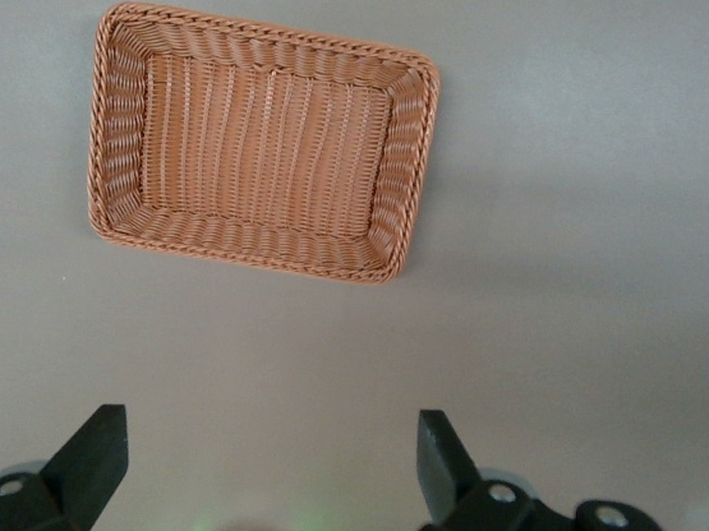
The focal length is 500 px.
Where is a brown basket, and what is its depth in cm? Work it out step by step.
Pixel: (258, 144)
Endpoints: (92, 117), (424, 172)
Span in the image = √((424 - 92)² + (172 - 117)²) = 337 px
Physical span ≈ 34.4 cm
Depth = focal length · physical span / span in the image = 500 · 34.4 / 337 = 51.0 cm
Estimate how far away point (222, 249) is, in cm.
54.1
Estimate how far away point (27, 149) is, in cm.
57.1
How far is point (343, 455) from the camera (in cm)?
67.1
